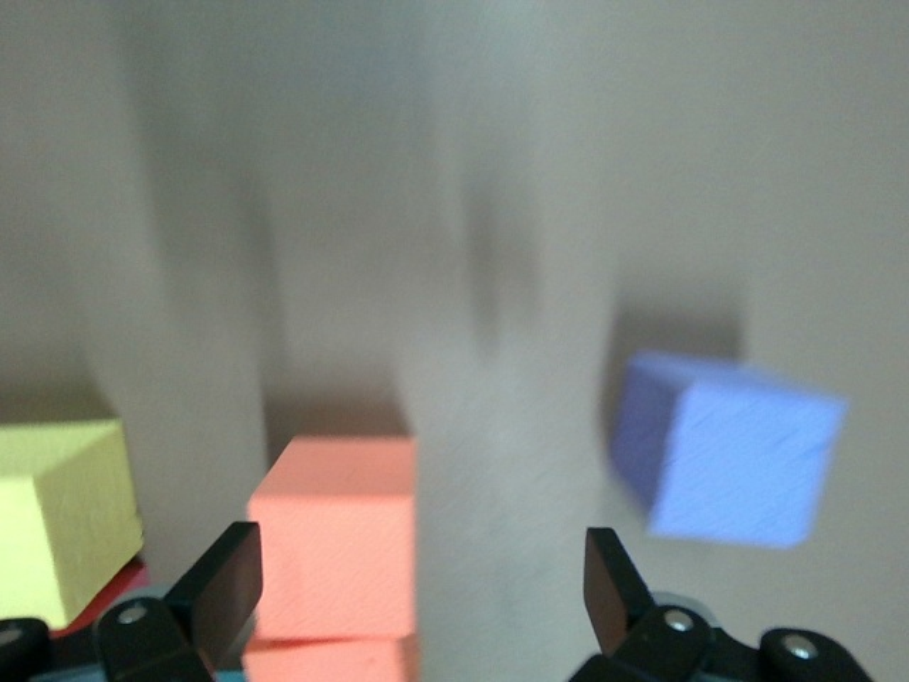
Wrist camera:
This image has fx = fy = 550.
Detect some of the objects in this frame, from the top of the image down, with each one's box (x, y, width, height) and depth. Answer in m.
1. blue foam block: [611, 352, 236, 196]; 0.203 m
2. yellow foam block: [0, 421, 142, 208]; 0.214 m
3. orange foam block: [249, 438, 167, 201]; 0.190 m
4. red foam block: [50, 558, 101, 80]; 0.261 m

